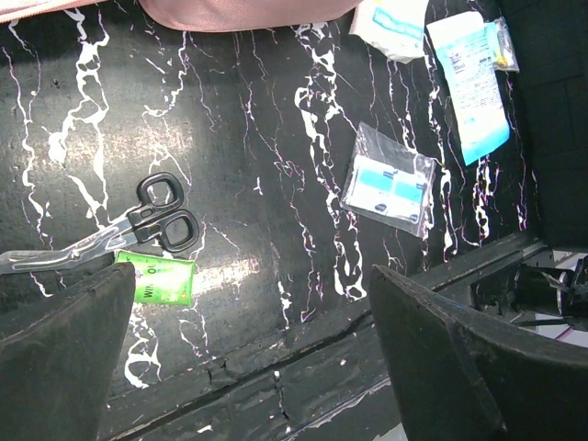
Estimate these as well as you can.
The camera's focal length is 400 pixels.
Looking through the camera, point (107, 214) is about 27.5 centimetres away.
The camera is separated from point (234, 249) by 33.3 centimetres.
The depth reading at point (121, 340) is 13.3 centimetres.
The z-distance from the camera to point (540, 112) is 58.2 centimetres.
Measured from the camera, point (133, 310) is 28.4 centimetres away.
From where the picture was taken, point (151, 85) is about 29.5 centimetres away.
